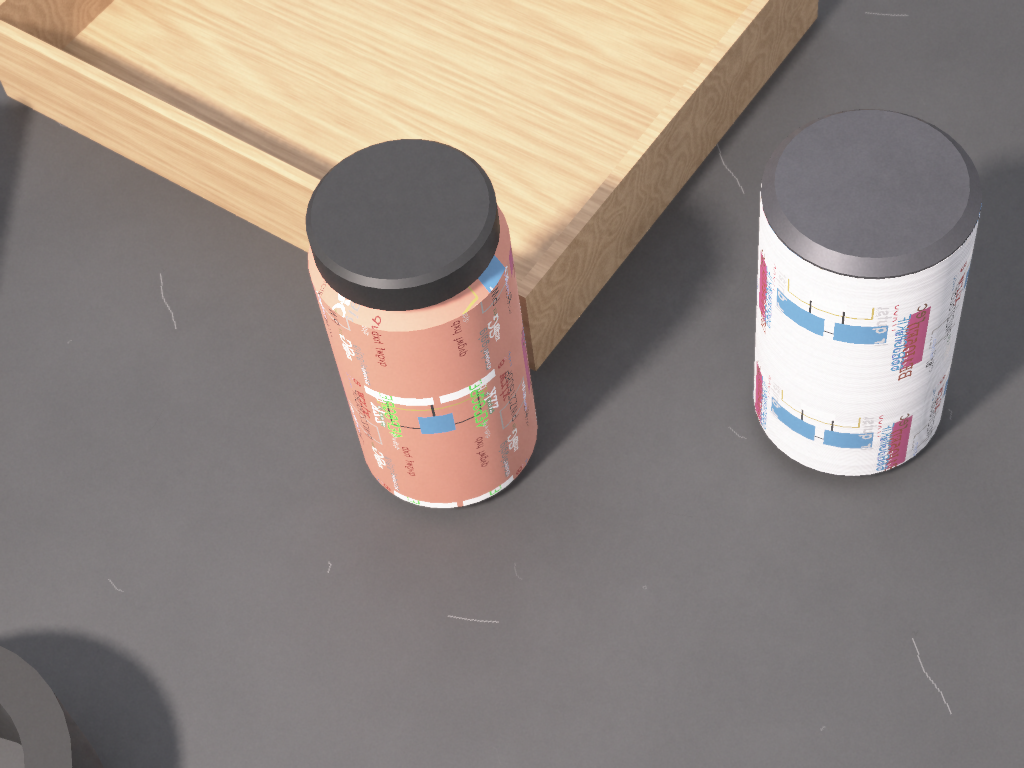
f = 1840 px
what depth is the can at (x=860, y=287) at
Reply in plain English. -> The can at (x=860, y=287) lies at roughly 54.3cm from the camera.
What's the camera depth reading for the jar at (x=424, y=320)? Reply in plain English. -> The z-distance from the camera to the jar at (x=424, y=320) is 55.0cm.
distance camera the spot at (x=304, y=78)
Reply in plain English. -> Seen from the camera, the spot at (x=304, y=78) lies at a depth of 76.2cm.
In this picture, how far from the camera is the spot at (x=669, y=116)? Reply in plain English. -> In camera coordinates, the spot at (x=669, y=116) has a depth of 67.7cm.
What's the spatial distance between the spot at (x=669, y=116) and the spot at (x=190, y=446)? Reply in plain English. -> The spot at (x=669, y=116) and the spot at (x=190, y=446) are 21.3cm apart.
